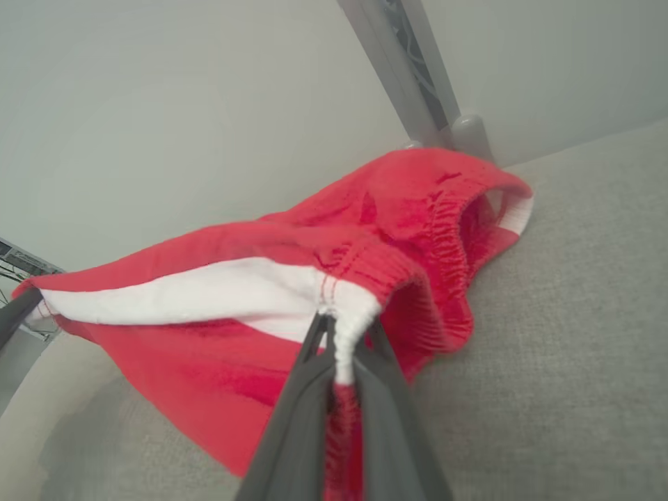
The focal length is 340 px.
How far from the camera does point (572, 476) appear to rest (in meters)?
0.116

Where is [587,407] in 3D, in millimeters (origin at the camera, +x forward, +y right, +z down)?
(128, 98, 61)

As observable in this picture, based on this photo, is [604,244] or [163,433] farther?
[163,433]

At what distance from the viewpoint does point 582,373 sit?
13.6 cm

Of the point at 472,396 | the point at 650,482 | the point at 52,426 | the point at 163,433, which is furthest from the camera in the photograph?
the point at 52,426

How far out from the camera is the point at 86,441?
0.942 feet

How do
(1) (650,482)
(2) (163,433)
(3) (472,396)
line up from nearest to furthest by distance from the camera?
(1) (650,482), (3) (472,396), (2) (163,433)

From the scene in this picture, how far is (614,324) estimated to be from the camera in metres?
0.142

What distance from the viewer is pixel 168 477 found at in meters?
0.210

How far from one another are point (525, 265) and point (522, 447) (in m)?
0.093

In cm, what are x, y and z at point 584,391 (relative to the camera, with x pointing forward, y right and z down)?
(13.1, 10.0, 5.6)

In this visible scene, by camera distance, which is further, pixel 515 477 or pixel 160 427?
pixel 160 427

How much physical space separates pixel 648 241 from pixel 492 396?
107 mm

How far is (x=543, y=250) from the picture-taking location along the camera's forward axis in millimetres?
185

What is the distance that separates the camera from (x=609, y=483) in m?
0.110

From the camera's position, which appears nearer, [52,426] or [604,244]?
[604,244]

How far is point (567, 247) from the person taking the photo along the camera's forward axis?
0.583 feet

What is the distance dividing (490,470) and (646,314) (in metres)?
0.093

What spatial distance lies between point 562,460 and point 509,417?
23mm

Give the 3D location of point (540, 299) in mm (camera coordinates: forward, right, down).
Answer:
(167, 103, 25)

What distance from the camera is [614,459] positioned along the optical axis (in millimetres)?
113

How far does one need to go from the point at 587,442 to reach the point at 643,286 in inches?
2.96

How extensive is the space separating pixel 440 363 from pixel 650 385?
0.268 ft
